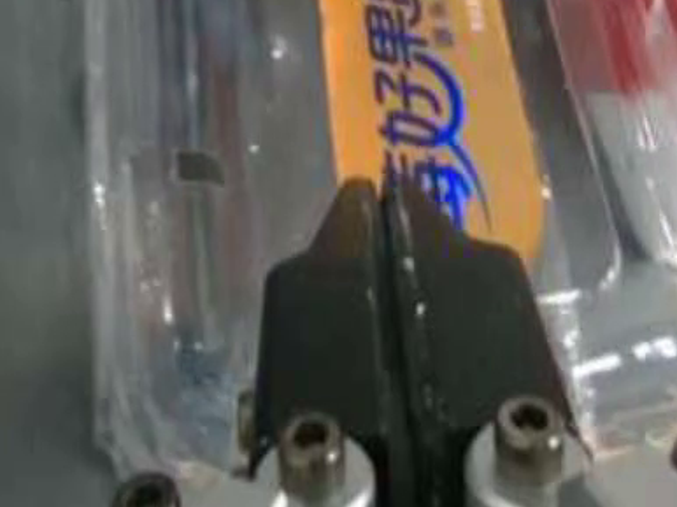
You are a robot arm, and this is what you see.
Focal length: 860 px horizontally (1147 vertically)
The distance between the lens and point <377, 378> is 11.1 centimetres.
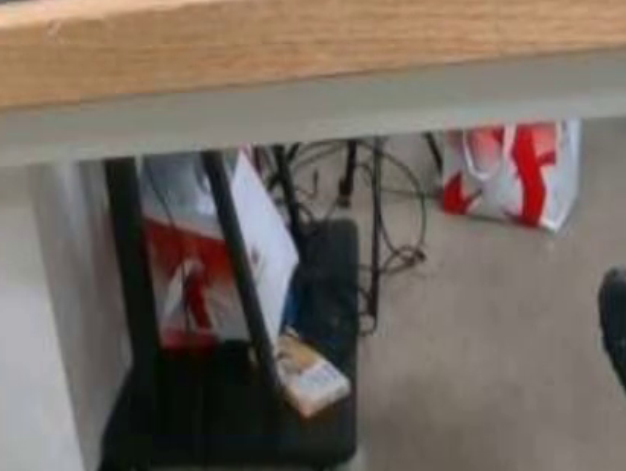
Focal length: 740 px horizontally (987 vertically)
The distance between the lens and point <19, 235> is 103.2 centimetres.
